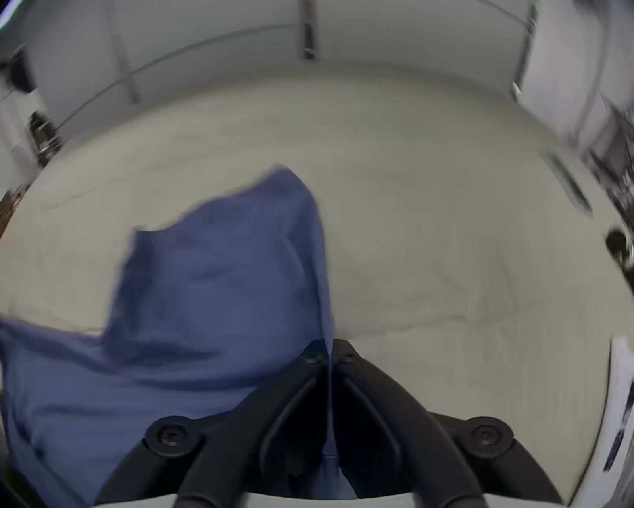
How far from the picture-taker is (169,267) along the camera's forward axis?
0.160m

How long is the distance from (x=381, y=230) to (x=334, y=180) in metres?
0.079

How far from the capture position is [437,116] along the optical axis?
380 mm

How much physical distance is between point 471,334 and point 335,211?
15.5 cm

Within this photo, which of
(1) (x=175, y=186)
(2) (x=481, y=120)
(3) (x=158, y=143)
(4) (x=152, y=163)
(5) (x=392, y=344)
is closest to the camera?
(5) (x=392, y=344)

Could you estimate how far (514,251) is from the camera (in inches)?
6.93

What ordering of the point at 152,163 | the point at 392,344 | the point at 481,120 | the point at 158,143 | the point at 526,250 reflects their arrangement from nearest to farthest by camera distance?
the point at 392,344 < the point at 526,250 < the point at 152,163 < the point at 158,143 < the point at 481,120

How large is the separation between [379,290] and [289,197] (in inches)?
3.96

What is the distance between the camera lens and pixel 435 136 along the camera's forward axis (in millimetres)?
314

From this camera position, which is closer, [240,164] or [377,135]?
[240,164]

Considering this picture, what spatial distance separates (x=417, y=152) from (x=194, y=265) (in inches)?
11.90

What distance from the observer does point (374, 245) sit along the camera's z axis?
0.593 feet

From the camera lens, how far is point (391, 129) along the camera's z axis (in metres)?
0.317

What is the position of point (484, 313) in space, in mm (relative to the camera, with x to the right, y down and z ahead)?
(132, 48, 143)

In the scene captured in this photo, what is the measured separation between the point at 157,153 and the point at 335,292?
1.207ft

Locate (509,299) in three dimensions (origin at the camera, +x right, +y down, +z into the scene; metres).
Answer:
(0.167, 0.041, 0.147)

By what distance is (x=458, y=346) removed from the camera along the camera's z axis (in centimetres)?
13.4

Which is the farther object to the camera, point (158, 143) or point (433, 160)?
point (158, 143)

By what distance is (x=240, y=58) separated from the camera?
0.508 meters

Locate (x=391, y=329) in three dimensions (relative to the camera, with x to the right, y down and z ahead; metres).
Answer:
(0.050, 0.051, 0.142)

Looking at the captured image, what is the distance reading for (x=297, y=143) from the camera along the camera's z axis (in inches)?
11.00

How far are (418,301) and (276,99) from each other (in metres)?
0.468

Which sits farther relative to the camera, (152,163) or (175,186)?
(152,163)
